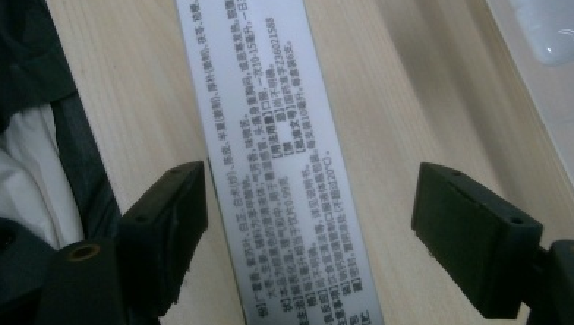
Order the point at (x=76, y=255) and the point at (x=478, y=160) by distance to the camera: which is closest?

The point at (x=76, y=255).

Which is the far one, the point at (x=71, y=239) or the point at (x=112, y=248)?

The point at (x=71, y=239).

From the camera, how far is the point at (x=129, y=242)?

6.3cm.

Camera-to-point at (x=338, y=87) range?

16.4cm.

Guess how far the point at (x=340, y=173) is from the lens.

6.9cm.

